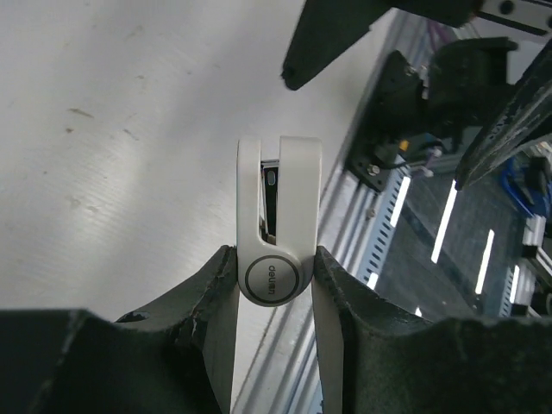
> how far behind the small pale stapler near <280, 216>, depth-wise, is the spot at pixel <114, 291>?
5.4 inches
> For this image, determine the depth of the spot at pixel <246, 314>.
12.7 inches
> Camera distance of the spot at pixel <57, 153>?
9.6 inches
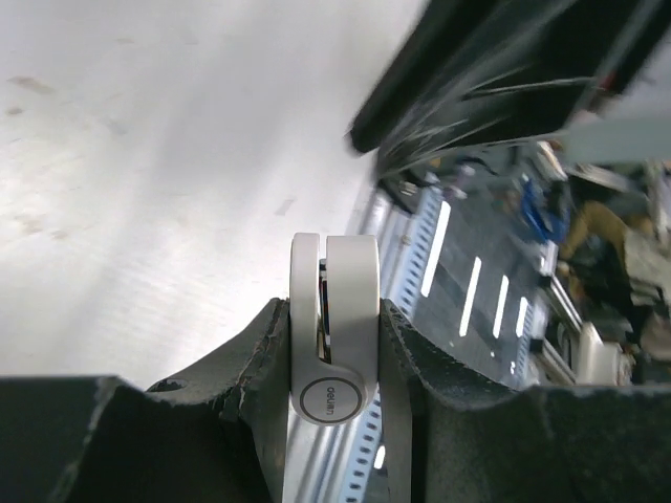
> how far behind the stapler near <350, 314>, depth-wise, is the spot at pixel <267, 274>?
6.9 inches
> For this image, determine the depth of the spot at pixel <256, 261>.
11.5 inches
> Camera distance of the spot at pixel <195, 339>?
10.1 inches
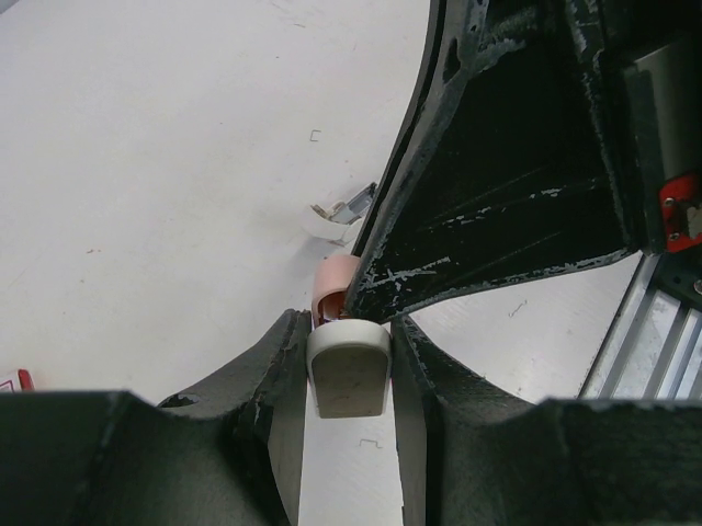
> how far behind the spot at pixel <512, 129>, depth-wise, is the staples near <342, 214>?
10.5 inches
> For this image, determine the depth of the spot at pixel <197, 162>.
16.1 inches
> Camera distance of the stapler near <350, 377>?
5.2 inches
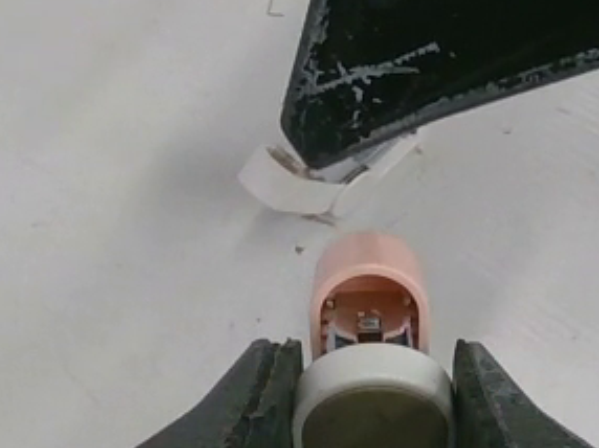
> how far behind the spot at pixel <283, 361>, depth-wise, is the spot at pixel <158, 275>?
9.2 inches
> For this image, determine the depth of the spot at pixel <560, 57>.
5.2 inches
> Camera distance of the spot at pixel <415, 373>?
4.9 inches
